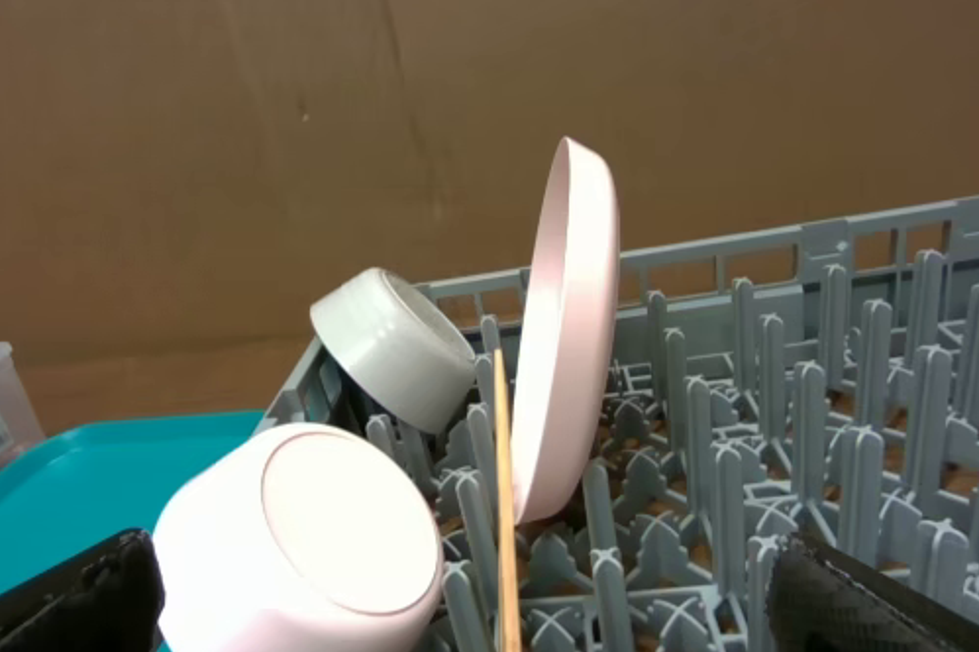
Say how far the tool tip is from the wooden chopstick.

about 19 cm

